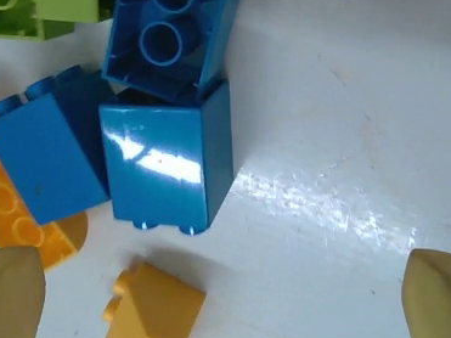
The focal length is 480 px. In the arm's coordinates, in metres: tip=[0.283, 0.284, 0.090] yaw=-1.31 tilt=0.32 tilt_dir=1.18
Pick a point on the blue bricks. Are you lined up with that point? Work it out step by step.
Blue bricks: at (165, 161)
Going straight down, the gripper lands at: (278, 143)
Gap right in the picture: about -0.028 m
Gap up in the picture: about 0.003 m
Picture right, in the arm's axes = (cos(yaw), sin(yaw)) = (cos(-1.31), sin(-1.31)) = (0.258, -0.966)
Picture up, in the arm's axes = (-sin(yaw), cos(yaw)) = (0.966, 0.258)
Move = gap right * picture right + gap up * picture up = -0.028 * (0.258, -0.966) + 0.003 * (0.966, 0.258) = (-0.004, 0.028) m
New position = tip + move = (0.283, 0.284) + (-0.004, 0.028) = (0.279, 0.312) m
Distance to move = sqrt((-0.004)^2 + 0.028^2) = 0.028 m
Lined up (within 0.02 m)? 0.028 >= 0.02, so no
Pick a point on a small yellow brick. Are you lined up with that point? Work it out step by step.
Small yellow brick: at (153, 327)
Going straight down, the gripper lands at: (278, 143)
Gap right in the picture: about -0.037 m
Gap up in the picture: about -0.064 m
Picture right, in the arm's axes = (cos(yaw), sin(yaw)) = (cos(-1.31), sin(-1.31)) = (0.258, -0.966)
Picture up, in the arm's axes = (-sin(yaw), cos(yaw)) = (0.966, 0.258)
Move = gap right * picture right + gap up * picture up = -0.037 * (0.258, -0.966) + (-0.064) * (0.966, 0.258) = (-0.071, 0.019) m
New position = tip + move = (0.283, 0.284) + (-0.071, 0.019) = (0.212, 0.303) m
Distance to move = sqrt((-0.071)^2 + 0.019^2) = 0.073 m
Lined up (within 0.02 m)? 0.073 >= 0.02, so no
